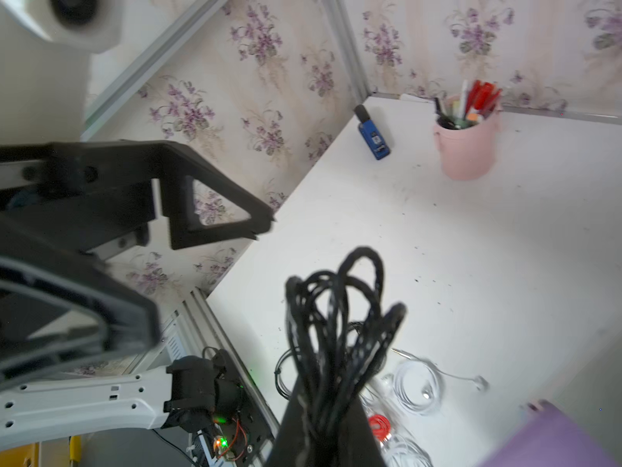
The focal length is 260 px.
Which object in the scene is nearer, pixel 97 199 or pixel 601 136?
pixel 97 199

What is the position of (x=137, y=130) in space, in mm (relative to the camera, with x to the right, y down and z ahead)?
(-332, -184, 512)

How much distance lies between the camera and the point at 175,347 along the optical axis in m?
0.626

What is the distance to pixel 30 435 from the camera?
0.979 feet

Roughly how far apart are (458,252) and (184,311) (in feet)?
2.085

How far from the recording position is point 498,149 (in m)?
0.489

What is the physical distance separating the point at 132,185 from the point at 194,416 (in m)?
0.375

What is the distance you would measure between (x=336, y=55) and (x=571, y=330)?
0.737 m

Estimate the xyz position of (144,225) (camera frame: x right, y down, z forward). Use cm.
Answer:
(-9.9, -0.5, 15.9)

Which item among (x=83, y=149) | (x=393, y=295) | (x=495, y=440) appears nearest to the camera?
(x=83, y=149)

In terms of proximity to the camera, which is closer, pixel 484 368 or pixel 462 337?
pixel 484 368

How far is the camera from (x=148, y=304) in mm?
76

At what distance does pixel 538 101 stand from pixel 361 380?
2.187ft

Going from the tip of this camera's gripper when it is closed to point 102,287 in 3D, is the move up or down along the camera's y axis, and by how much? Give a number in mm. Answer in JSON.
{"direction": "up", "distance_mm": 36}

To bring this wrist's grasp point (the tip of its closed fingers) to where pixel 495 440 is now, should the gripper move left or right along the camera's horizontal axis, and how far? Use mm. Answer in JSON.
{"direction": "right", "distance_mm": 217}

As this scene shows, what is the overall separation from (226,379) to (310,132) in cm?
60.6

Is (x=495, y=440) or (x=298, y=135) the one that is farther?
(x=298, y=135)

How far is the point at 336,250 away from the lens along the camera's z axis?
1.810 ft

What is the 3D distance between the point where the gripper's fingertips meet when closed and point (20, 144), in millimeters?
144

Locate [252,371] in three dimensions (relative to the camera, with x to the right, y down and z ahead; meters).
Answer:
(-0.111, 0.245, 0.505)

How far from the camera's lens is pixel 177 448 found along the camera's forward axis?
1.624ft

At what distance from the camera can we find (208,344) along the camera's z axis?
58.5cm

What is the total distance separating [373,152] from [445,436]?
0.510 metres

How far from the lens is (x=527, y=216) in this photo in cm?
40.8

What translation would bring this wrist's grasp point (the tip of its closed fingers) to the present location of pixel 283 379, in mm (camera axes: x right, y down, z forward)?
(-51, 191, 373)

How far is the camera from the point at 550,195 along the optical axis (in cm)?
40.8

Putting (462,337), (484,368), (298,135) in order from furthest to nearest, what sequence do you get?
(298,135) > (462,337) > (484,368)
